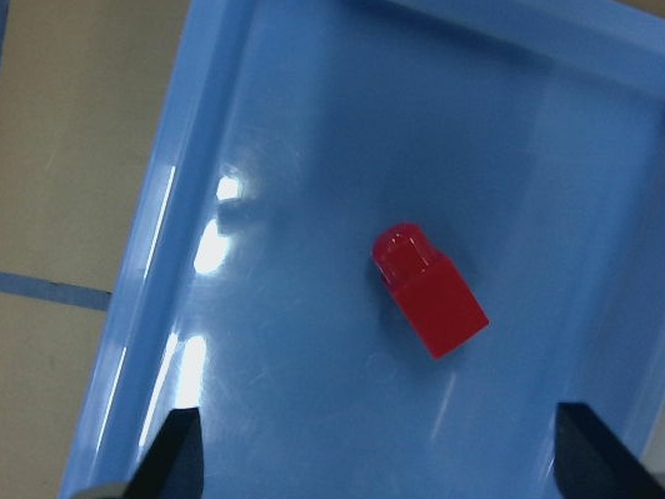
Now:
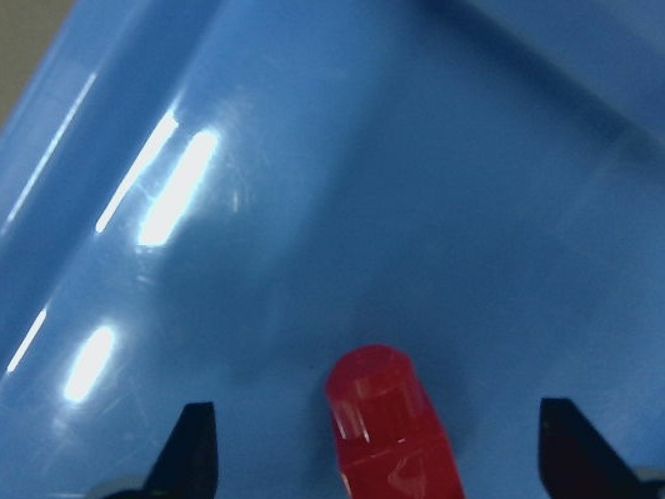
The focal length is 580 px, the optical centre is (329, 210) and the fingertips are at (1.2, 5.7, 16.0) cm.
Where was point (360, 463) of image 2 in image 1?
[403, 289]
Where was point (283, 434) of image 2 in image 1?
[353, 301]
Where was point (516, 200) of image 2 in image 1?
[459, 116]
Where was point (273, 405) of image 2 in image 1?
[342, 284]
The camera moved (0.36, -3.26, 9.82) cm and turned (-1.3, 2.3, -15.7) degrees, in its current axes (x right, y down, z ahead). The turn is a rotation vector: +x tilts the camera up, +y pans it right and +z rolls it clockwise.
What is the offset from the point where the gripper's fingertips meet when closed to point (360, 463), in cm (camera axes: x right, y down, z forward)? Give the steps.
Match in image 1: (403, 289)
Lens distortion: small
Corrected for the turn = (403, 289) rotated by (1.3, -2.3, 15.7) degrees = (357, 289)
Disparity in y = 289 - 463 = -174 px
Pixels from centre = 289 - 210 = 79 px
Depth = (focal length * move down - pixels from centre * move ahead) / disparity = (580 * (-3.26) - 79 * 9.82) / (-174) = (-1890.8 - 775.78) / (-174) = -2666.58 / (-174) = 15.3 cm
Right of the camera = (x - centre x) * depth / focal length = (360 - 329) * 15.3 / 580 = 0.8 cm
Down from the camera = (y - centre y) * depth / focal length = (463 - 210) * 15.3 / 580 = 6.7 cm
From the fingertips = (right, down, depth) - fingertips = (0.8, 6.7, 15.3) - (1.2, 5.7, 16.0) = (-0.4, 1.0, -0.7) cm
Between the fingers? yes
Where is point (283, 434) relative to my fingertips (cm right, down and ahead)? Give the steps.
Match in image 1: (353, 301)
Lens distortion: small
Corrected for the turn = (353, 301) rotated by (1.3, -2.3, 15.7) degrees = (306, 288)
Disparity in y = 288 - 434 = -146 px
Pixels from centre = 288 - 210 = 78 px
Depth = (focal length * move down - pixels from centre * move ahead) / disparity = (580 * (-3.26) - 78 * 9.82) / (-146) = (-1890.8 - 765.96) / (-146) = -2656.76 / (-146) = 18.2 cm
Right of the camera = (x - centre x) * depth / focal length = (283 - 329) * 18.2 / 580 = -1.4 cm
Down from the camera = (y - centre y) * depth / focal length = (434 - 210) * 18.2 / 580 = 7.0 cm
From the fingertips = (right, down, depth) - fingertips = (-1.4, 7.0, 18.2) - (1.2, 5.7, 16.0) = (-2.6, 1.3, 2.2) cm
Between the fingers? no
